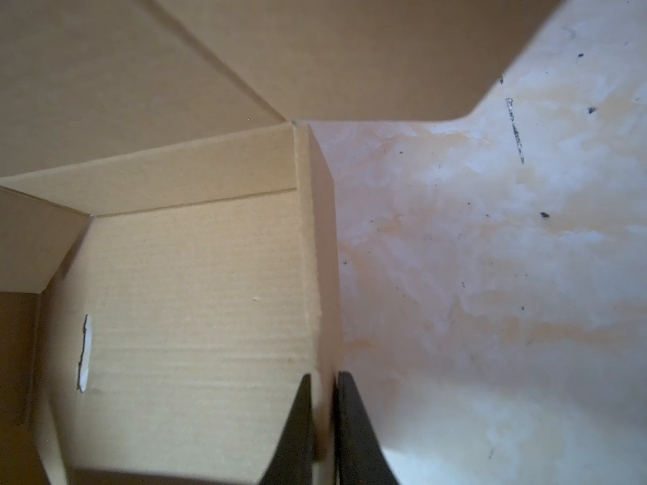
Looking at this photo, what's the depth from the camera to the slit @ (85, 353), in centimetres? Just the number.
15.7
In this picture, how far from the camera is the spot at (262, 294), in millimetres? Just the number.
135
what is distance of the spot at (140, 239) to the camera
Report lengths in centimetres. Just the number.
15.5
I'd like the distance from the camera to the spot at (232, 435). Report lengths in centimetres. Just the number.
13.0
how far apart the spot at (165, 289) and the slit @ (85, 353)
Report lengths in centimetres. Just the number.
6.3
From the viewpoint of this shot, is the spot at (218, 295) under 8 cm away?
No.
